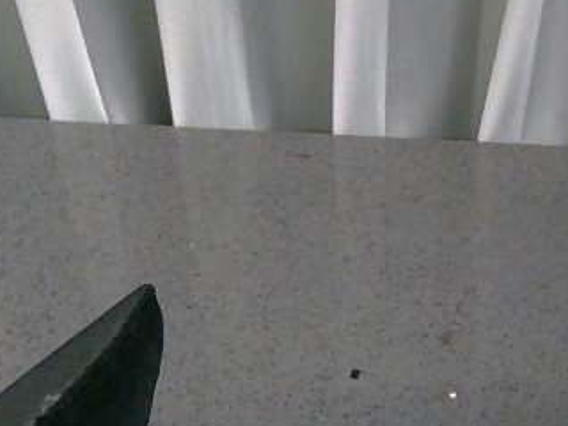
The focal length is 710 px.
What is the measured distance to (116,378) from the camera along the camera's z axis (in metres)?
0.089

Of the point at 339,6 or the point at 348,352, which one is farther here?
the point at 339,6

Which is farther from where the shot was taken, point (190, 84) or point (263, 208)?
point (190, 84)

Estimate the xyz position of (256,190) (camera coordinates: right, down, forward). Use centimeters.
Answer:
(-2.1, -1.9, 58.1)

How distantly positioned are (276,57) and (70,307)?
0.282 metres

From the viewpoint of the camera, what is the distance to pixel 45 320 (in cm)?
47.8

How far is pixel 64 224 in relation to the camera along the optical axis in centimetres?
55.9

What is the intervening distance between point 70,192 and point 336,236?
0.721 ft

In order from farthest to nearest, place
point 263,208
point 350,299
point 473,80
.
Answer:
point 473,80 > point 263,208 > point 350,299

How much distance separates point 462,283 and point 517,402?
0.101 m

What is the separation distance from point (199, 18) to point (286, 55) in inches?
3.36

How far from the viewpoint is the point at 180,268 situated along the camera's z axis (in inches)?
20.05

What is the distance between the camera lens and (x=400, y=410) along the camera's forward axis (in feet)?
1.312

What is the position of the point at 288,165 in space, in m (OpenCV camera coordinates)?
(0.005, -0.041, 0.609)

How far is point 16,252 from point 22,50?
0.789 ft

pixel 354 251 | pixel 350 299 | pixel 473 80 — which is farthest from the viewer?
pixel 473 80

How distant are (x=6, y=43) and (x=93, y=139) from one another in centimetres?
12.9

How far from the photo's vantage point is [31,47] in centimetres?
65.0

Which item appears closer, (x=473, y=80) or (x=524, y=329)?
(x=524, y=329)

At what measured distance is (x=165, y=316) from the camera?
473 mm

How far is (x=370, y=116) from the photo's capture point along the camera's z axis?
62.9cm

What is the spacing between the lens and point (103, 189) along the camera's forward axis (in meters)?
0.594

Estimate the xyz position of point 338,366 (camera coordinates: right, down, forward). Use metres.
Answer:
(0.033, 0.091, 0.428)
